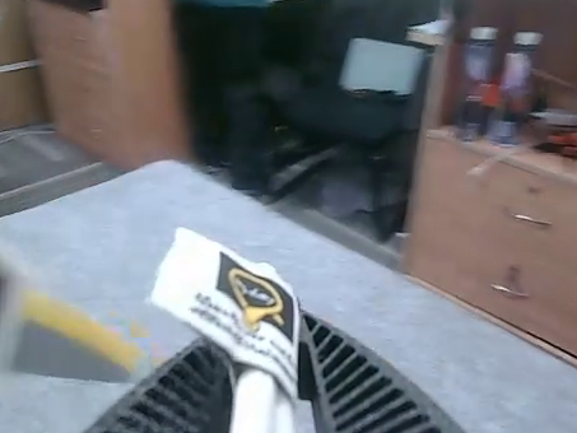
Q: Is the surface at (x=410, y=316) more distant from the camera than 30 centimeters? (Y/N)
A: Y.
